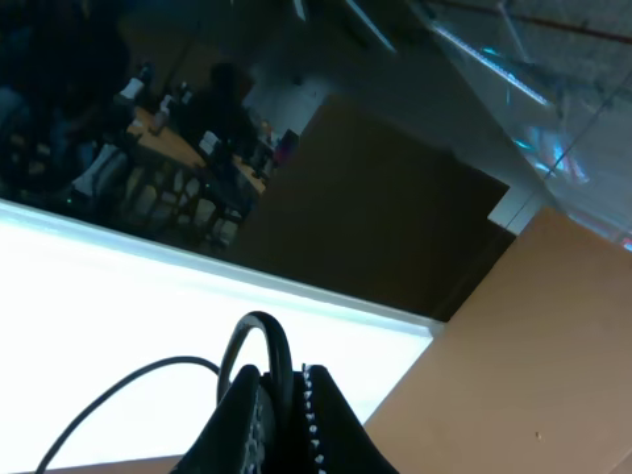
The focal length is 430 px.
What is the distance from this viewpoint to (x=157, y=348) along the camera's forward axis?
0.59 meters

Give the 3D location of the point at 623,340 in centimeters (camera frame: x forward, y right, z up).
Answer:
(86.7, 59.3, -20.0)

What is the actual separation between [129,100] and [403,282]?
724mm

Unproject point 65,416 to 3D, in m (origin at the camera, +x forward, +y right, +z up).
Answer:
(0.563, -0.347, -0.249)

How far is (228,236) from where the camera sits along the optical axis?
63.0cm

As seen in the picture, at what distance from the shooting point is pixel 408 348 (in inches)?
42.48

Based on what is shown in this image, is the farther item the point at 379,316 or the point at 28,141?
the point at 379,316

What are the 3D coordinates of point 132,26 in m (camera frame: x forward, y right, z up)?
(0.411, -0.183, 0.209)

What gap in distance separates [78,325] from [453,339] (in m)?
0.88

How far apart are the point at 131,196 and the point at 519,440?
3.033 ft

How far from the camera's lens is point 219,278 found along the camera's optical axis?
1.984ft

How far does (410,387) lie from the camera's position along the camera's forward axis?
1.13 meters

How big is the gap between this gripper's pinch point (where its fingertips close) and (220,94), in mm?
474

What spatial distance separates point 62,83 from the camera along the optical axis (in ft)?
1.31

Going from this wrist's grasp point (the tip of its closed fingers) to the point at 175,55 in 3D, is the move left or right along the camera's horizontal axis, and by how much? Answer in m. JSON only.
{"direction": "left", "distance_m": 0.144}

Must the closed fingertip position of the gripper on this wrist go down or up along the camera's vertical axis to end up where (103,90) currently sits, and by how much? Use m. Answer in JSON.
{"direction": "up", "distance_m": 0.186}

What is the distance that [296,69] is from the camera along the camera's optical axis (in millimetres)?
553

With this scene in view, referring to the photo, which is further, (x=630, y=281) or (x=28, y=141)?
(x=630, y=281)

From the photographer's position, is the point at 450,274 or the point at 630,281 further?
the point at 450,274

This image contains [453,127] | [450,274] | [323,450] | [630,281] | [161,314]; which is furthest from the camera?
[450,274]

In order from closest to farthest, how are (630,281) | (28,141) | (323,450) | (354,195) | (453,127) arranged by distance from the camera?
(323,450)
(28,141)
(354,195)
(453,127)
(630,281)

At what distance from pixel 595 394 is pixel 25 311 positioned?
3.278 ft

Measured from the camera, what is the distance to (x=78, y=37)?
38.6 centimetres

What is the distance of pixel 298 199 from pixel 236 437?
0.62m

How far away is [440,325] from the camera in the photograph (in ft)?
3.70

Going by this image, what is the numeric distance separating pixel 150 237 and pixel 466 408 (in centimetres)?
84.4

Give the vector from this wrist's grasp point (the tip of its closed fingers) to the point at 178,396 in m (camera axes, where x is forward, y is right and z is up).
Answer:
(0.583, -0.216, -0.226)
